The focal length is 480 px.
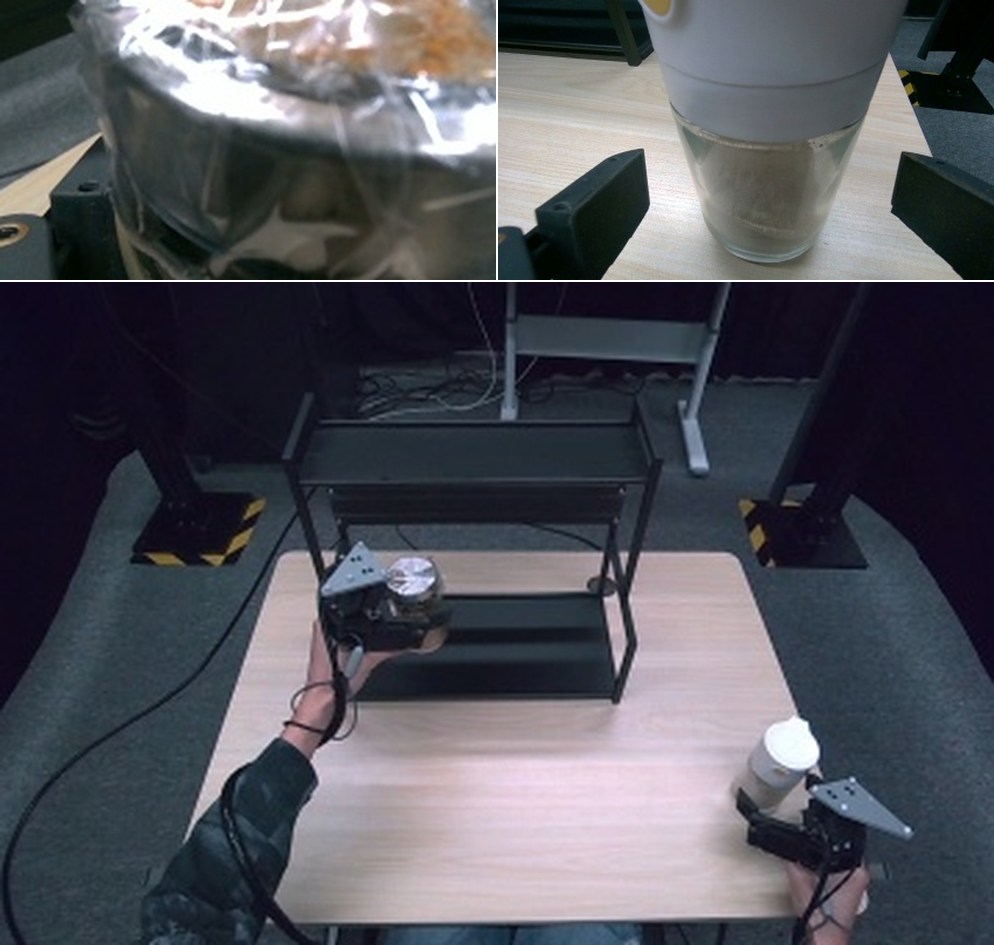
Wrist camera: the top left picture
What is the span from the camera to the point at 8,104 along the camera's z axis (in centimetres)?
154.1

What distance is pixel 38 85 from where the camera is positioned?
1.63 meters

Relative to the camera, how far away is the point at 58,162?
406mm

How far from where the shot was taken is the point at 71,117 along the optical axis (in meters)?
1.48

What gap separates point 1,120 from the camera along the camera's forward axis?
147.8cm

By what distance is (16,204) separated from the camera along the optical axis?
368mm

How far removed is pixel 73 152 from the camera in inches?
16.35
